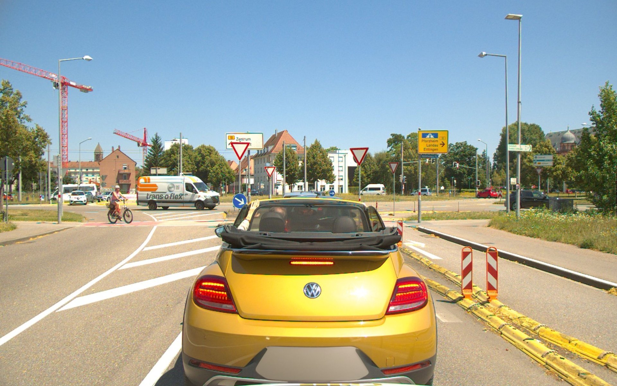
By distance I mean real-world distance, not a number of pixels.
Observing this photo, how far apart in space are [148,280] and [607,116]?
2208 centimetres

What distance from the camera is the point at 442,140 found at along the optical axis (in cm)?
2576

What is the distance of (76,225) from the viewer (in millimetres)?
27046

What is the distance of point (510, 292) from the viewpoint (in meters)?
8.17

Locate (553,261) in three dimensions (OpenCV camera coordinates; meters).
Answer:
(5.03, 1.43, 10.89)

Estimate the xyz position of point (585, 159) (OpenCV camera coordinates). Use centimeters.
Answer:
(1258, -133, 2400)

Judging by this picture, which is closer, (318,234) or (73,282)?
(318,234)

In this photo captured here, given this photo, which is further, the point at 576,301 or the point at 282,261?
the point at 576,301

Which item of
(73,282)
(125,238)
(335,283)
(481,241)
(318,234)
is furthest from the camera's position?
(125,238)

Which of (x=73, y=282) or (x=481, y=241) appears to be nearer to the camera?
(x=73, y=282)

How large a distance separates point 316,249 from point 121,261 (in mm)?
9321

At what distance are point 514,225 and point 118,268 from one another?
44.1 feet

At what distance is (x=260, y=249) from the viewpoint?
142 inches

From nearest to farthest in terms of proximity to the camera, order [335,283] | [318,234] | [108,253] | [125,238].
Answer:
[335,283], [318,234], [108,253], [125,238]

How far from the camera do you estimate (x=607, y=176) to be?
2340cm

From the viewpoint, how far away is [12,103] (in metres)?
34.9

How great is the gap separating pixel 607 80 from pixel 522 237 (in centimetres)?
1177

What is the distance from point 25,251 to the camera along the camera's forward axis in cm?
1496

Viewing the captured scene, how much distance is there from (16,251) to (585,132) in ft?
77.0

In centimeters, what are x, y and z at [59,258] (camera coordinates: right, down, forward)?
(-619, 160, 1264)

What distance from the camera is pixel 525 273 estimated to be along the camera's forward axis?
33.1 feet

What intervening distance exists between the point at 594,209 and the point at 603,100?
4715 millimetres

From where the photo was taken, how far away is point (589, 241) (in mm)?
13146
